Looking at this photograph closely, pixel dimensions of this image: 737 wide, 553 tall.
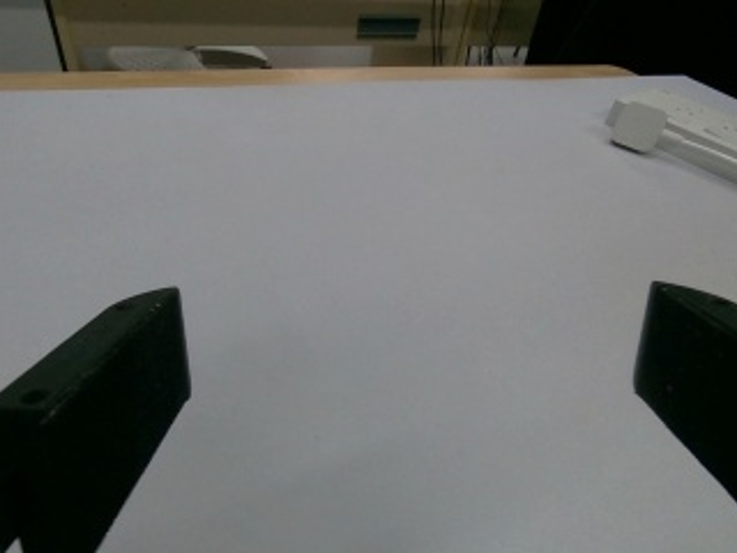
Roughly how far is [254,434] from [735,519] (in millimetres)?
177

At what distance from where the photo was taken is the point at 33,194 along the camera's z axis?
27.1 centimetres

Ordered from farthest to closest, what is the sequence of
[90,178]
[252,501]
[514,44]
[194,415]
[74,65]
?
[514,44]
[74,65]
[90,178]
[194,415]
[252,501]

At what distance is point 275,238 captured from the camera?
270mm

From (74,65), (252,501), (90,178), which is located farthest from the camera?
(74,65)

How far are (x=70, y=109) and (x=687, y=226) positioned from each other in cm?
44.1

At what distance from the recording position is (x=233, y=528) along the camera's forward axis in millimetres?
155

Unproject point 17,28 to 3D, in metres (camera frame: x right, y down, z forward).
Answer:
(-0.775, -0.546, 1.079)

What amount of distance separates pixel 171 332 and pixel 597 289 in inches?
9.78

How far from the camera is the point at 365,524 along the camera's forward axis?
6.37 inches

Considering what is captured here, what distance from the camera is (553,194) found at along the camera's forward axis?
355 mm

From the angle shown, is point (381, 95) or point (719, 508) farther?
point (381, 95)

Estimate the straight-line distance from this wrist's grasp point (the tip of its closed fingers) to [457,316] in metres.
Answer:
0.14

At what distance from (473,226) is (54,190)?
0.24 meters

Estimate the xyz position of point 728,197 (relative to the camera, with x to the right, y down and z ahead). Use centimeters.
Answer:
(28.2, -6.2, 39.3)

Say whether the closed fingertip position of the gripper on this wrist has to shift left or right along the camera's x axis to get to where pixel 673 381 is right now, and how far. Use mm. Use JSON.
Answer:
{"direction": "right", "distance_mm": 47}

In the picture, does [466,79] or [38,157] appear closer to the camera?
[38,157]

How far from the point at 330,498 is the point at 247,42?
140.3cm

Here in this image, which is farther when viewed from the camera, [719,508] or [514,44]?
[514,44]

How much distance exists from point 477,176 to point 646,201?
12.6cm

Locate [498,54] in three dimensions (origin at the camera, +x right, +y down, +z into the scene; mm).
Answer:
(435, -744, 1676)

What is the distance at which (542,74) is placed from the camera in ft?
1.99

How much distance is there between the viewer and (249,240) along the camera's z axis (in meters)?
0.27

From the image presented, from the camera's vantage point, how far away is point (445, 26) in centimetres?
156.3

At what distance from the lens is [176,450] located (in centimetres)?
17.2

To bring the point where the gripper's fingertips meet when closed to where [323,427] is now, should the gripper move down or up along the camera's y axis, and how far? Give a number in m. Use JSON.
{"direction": "down", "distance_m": 0.049}

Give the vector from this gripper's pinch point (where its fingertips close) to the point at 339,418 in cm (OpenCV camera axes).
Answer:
(-1.9, 4.7, 7.7)
